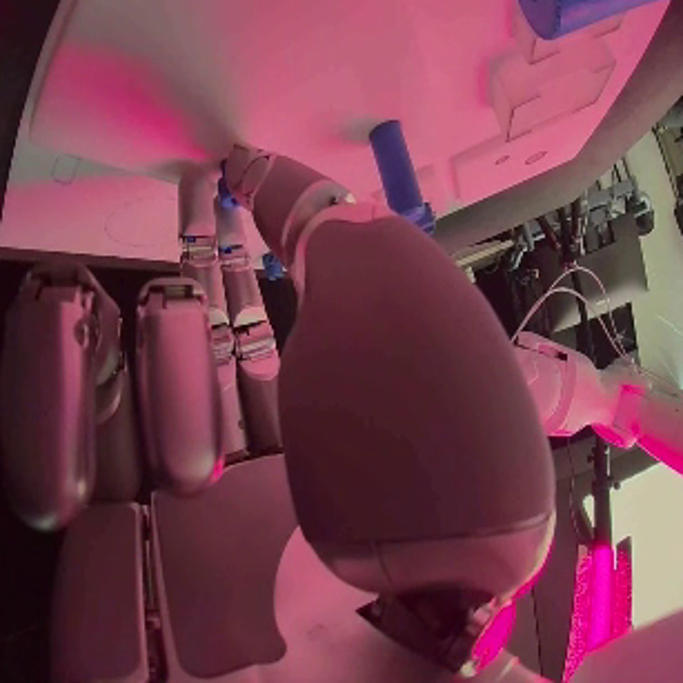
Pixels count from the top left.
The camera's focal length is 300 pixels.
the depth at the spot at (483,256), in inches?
68.8 inches from the camera.

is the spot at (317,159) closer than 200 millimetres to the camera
yes

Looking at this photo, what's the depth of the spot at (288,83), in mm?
95 millimetres or so.

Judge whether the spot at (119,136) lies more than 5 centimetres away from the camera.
yes

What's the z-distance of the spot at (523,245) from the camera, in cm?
140.9 centimetres from the camera.

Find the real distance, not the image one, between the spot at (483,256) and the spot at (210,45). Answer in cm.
About 195.3 centimetres apart.

